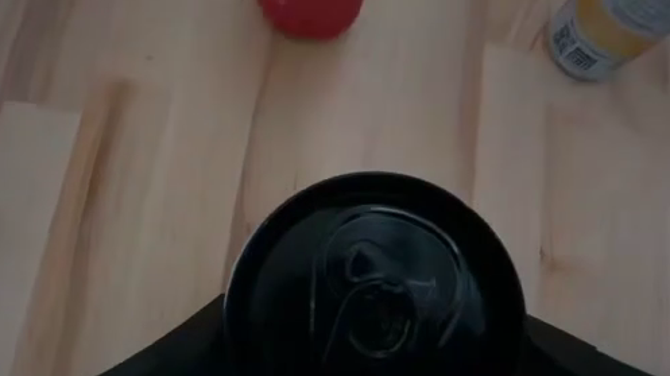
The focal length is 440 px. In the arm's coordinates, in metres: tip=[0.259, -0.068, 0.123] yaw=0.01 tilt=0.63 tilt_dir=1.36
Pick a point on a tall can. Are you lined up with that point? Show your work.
Tall can: pixel (374, 320)
Spot straight below the gripper: (360, 319)
Offset right in the picture ≈ -0.003 m
Offset up in the picture ≈ -0.003 m
Picture right, in the arm's axes = (cos(yaw), sin(yaw)) = (cos(0.01), sin(0.01)) = (1.000, 0.010)
Picture up, in the arm's axes = (-sin(yaw), cos(yaw)) = (-0.010, 1.000)
Move = offset right × picture right + offset up × picture up = -0.003 × (1.000, 0.010) + (-0.003) × (-0.010, 1.000) = (-0.003, -0.003) m
Target = tip + move = (0.259, -0.068) + (-0.003, -0.003) = (0.256, -0.071) m
Length of the move = √((-0.003)² + (-0.003)²) = 0.004 m
Lined up (within 0.02 m)? 0.004 < 0.02, so yes
